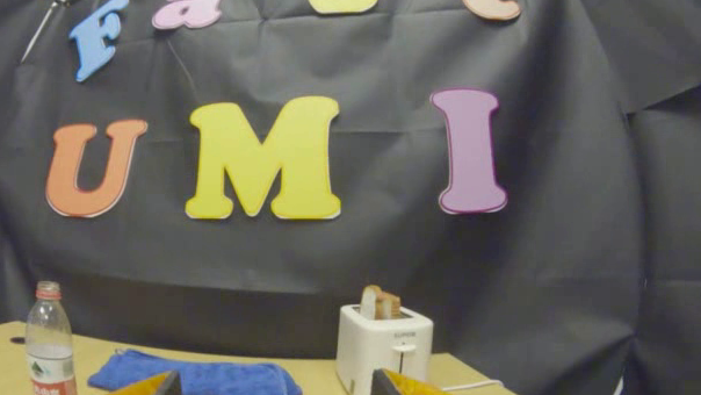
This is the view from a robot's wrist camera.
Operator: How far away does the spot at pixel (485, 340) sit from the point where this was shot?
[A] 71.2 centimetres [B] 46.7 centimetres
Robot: A
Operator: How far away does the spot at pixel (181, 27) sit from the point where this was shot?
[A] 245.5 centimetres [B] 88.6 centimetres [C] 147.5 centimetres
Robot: B
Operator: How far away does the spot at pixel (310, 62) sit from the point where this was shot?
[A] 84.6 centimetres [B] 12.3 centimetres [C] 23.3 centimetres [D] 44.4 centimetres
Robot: A
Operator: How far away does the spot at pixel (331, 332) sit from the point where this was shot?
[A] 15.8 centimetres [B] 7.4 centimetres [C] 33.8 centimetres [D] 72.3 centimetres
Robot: D
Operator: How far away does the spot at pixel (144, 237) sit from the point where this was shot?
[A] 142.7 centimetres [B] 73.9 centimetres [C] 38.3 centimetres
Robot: B
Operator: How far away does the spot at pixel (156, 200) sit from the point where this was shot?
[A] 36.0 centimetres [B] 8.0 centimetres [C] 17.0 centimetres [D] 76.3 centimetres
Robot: D
